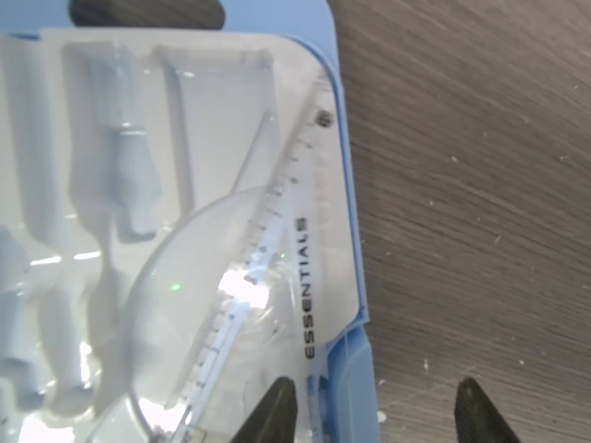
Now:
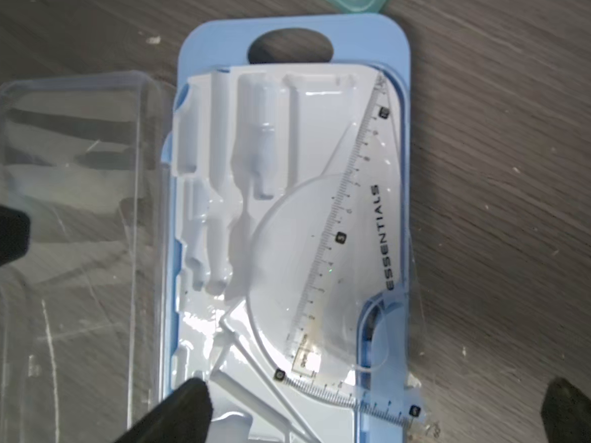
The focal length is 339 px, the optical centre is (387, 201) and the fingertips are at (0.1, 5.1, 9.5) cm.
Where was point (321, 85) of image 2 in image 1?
[217, 64]
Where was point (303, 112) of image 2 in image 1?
[189, 103]
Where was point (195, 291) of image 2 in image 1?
[25, 413]
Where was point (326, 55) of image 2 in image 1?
[210, 21]
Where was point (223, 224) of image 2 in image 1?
[69, 295]
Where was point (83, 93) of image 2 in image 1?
out of view
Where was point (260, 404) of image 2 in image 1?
out of view
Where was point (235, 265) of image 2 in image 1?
[104, 355]
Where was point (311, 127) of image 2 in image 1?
[207, 125]
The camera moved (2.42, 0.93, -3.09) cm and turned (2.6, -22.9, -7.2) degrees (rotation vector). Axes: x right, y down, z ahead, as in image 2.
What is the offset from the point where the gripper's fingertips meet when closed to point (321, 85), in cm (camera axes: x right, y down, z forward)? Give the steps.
In image 1: (217, 64)
Lens distortion: small
Without the rotation = (217, 64) rotated by (-2.6, 22.9, 7.2) degrees = (381, 84)
Disparity in x = 381 - 321 = 60 px
Pixels from centre = 381 - 387 = -6 px
Depth = (focal length * move right - pixels from centre * move ahead) / disparity = (339 * 2.42 - (-6) * (-3.09)) / 60 = (820.38 - 18.54) / 60 = 801.84 / 60 = 13.4 cm
Right of the camera ~ -2.6 cm
Down from the camera ~ -4.3 cm
Offset = (right, down, depth) - fingertips = (-2.6, -4.3, 13.4) - (0.1, 5.1, 9.5) = (-2.7, -9.4, 3.9) cm
Between the fingers? no
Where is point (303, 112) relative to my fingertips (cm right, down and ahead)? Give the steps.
In image 1: (189, 103)
Lens distortion: small
Without the rotation = (189, 103) rotated by (-2.6, 22.9, 7.2) degrees = (355, 118)
Disparity in x = 355 - 303 = 52 px
Pixels from centre = 355 - 387 = -32 px
Depth = (focal length * move right - pixels from centre * move ahead) / disparity = (339 * 2.42 - (-32) * (-3.09)) / 52 = (820.38 - 98.88) / 52 = 721.5 / 52 = 13.9 cm
Right of the camera ~ -3.5 cm
Down from the camera ~ -3.4 cm
Offset = (right, down, depth) - fingertips = (-3.5, -3.4, 13.9) - (0.1, 5.1, 9.5) = (-3.6, -8.5, 4.4) cm
Between the fingers? no
